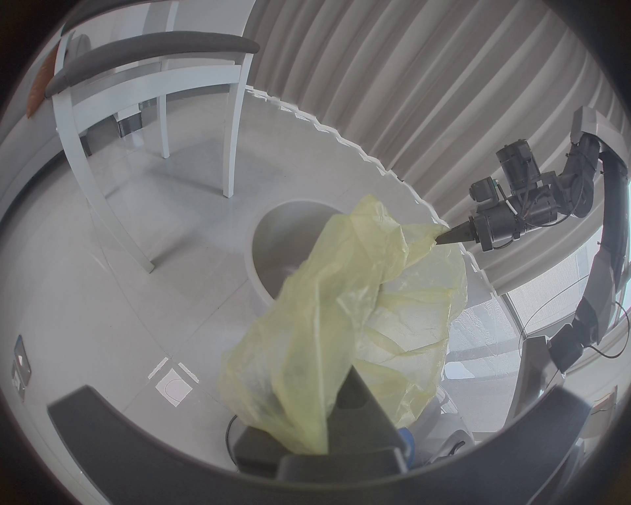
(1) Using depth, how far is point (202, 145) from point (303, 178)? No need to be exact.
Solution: about 20 in
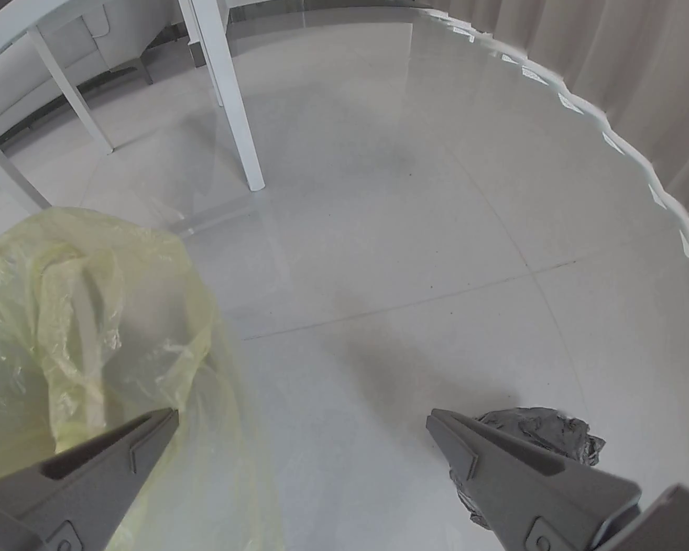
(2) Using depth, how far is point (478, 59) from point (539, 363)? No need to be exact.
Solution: about 42 in
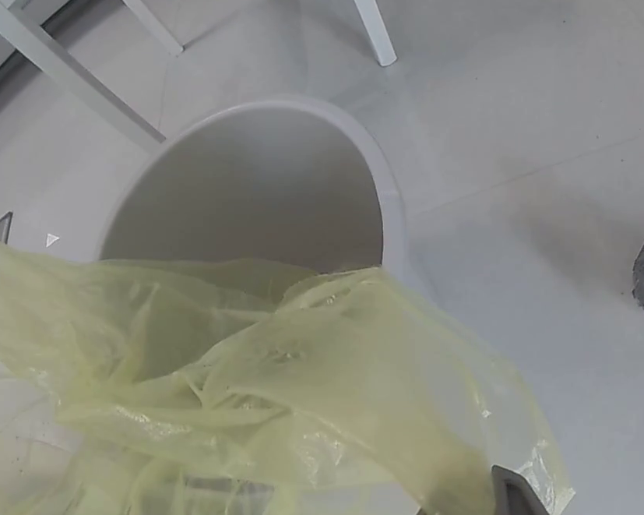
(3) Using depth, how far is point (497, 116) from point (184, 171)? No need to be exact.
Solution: about 14 in
